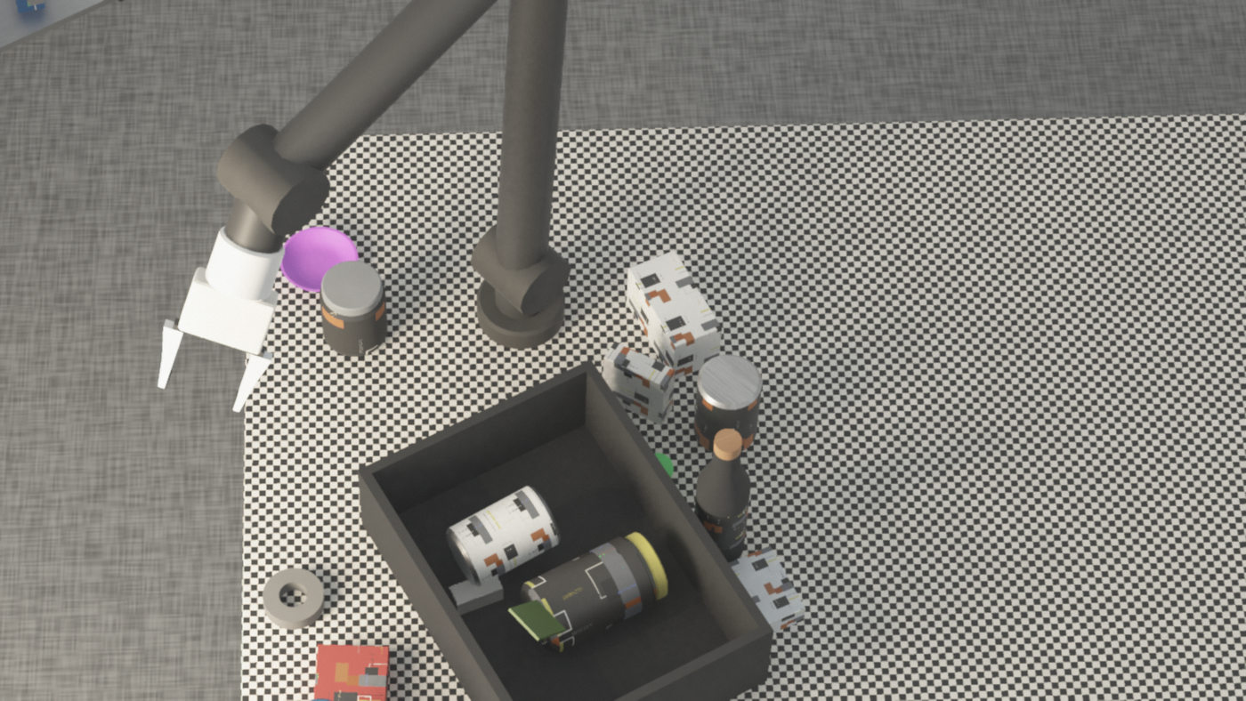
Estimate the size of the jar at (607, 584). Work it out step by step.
Physical size ~ 13.8 cm
Endpoints: (550, 613), (659, 559)
Size in the image = sqrt((659 - 550)**2 + (613 - 559)**2) = 122 px
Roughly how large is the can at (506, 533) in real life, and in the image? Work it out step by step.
Physical size ~ 11.9 cm
Endpoints: (456, 561), (550, 510)
Size in the image = sqrt((550 - 456)**2 + (561 - 510)**2) = 107 px
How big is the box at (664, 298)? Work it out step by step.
Physical size ~ 14.1 cm
Endpoints: (643, 262), (703, 365)
Size in the image = sqrt((703 - 643)**2 + (365 - 262)**2) = 119 px
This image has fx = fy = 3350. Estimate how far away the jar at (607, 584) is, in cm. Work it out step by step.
Distance = focal length * physical size / size in the image = 3350 * 13.8 / 122 = 378.9 cm
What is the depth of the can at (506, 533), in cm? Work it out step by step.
Distance = focal length * physical size / size in the image = 3350 * 11.9 / 107 = 372.6 cm
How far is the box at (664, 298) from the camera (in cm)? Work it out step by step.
Distance = focal length * physical size / size in the image = 3350 * 14.1 / 119 = 396.9 cm
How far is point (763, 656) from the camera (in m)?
3.684
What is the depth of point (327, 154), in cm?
342.4
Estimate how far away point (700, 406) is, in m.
3.838
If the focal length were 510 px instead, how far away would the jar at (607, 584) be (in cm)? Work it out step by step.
Distance = focal length * physical size / size in the image = 510 * 13.8 / 122 = 57.7 cm
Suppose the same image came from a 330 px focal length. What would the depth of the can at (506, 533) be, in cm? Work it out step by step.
Distance = focal length * physical size / size in the image = 330 * 11.9 / 107 = 36.7 cm
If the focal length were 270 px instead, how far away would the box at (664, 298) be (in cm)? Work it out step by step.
Distance = focal length * physical size / size in the image = 270 * 14.1 / 119 = 32.0 cm
